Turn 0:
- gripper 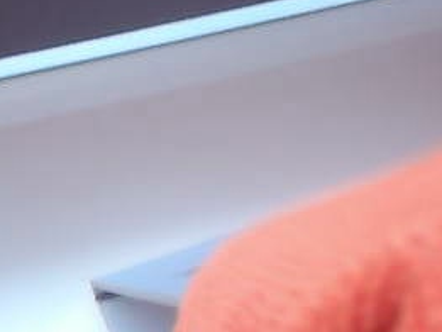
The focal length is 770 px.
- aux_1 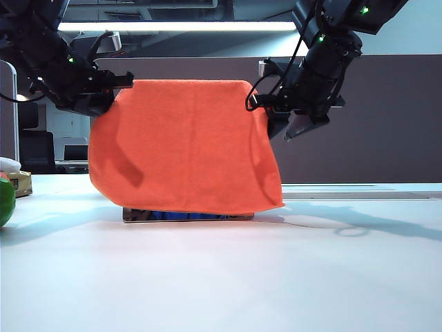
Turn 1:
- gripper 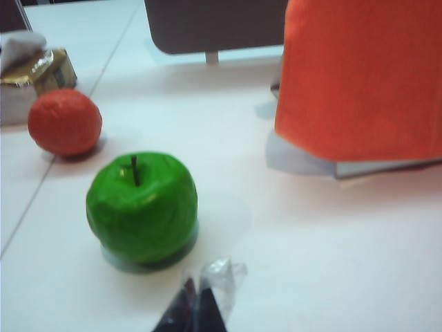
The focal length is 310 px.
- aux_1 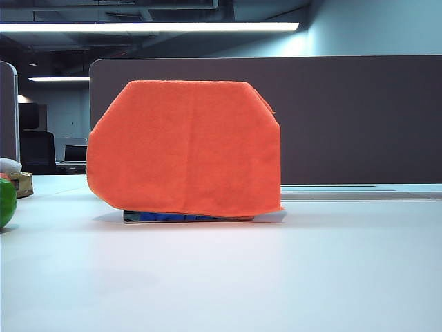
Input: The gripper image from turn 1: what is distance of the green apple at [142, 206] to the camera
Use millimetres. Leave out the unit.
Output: 206
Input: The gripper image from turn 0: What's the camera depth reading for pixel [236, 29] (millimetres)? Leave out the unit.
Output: 424
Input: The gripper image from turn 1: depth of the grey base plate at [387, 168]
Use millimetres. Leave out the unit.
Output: 312
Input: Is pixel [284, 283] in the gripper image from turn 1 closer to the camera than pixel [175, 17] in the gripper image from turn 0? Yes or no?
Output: Yes.
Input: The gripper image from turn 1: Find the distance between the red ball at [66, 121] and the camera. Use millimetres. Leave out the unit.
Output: 328
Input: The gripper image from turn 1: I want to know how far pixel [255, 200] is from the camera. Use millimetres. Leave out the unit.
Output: 295
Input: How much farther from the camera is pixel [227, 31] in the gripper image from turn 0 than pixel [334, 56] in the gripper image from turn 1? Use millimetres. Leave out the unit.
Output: 163
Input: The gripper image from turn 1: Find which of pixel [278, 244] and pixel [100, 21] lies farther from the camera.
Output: pixel [100, 21]
